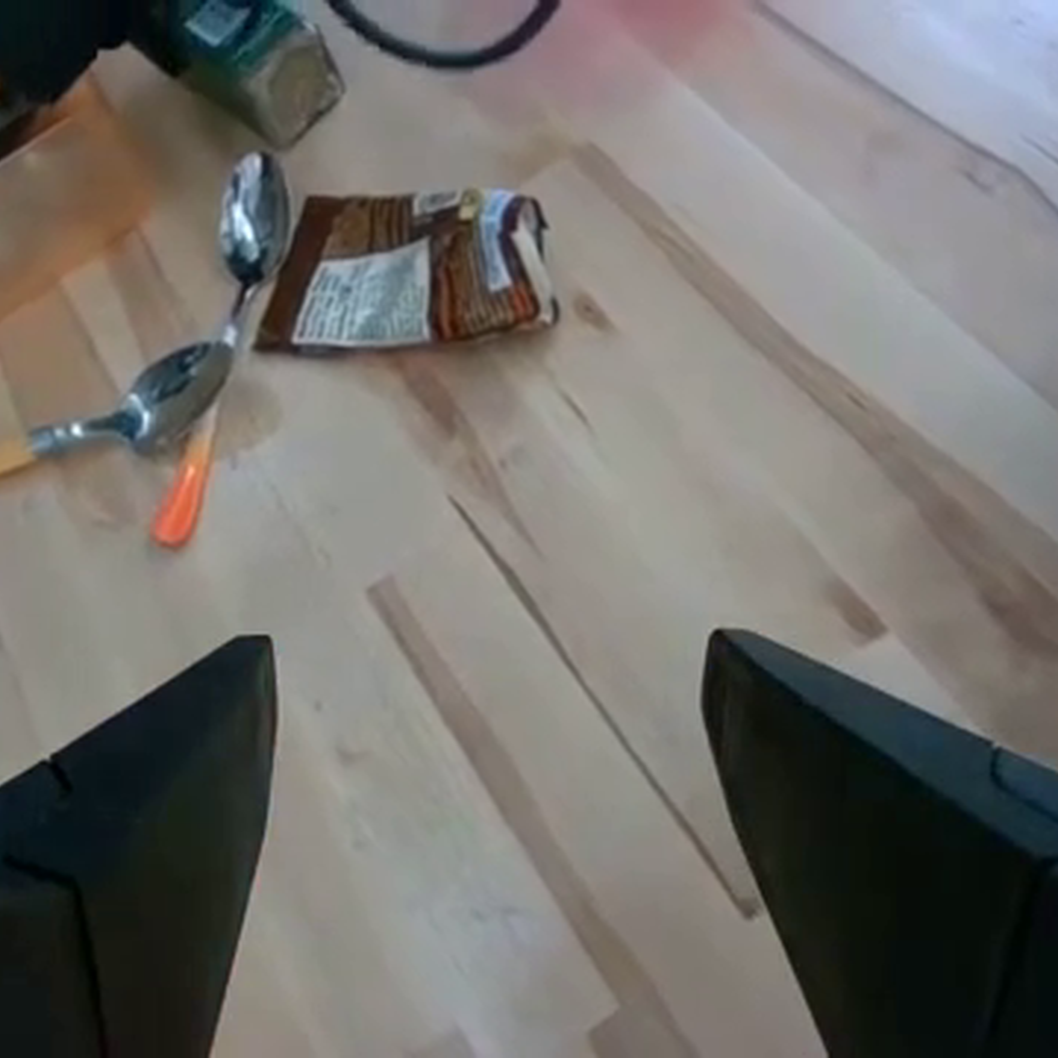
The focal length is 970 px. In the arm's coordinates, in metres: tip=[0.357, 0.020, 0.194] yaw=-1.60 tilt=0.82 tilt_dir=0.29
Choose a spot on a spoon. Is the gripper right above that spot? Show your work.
Spoon: at (254, 224)
Where the gripper would land: (670, 841)
Gap right in the image: about -0.143 m
Gap up in the image: about 0.244 m
Image right, in the arm's axes = (cos(yaw), sin(yaw)) = (cos(-1.60), sin(-1.60)) = (-0.029, -1.000)
Image up, in the arm's axes = (-sin(yaw), cos(yaw)) = (1.000, -0.029)
Move = gap right * image right + gap up * image up = -0.143 * (-0.029, -1.000) + 0.244 * (1.000, -0.029) = (0.248, 0.136) m
Target = tip + move = (0.357, 0.020) + (0.248, 0.136) = (0.605, 0.156) m
Distance to move = sqrt(0.248^2 + 0.136^2) = 0.283 m
Lined up (within 0.02 m)? 0.283 >= 0.02, so no
